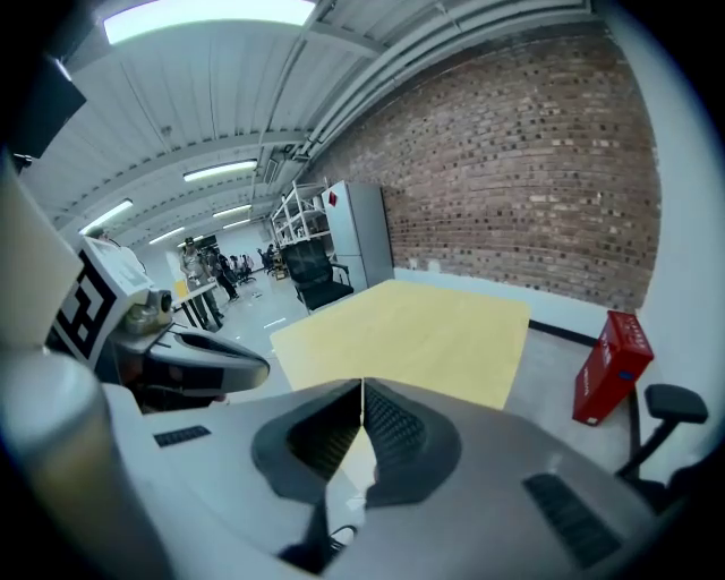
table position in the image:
407,334
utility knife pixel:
no utility knife in this image
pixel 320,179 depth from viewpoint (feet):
9.4
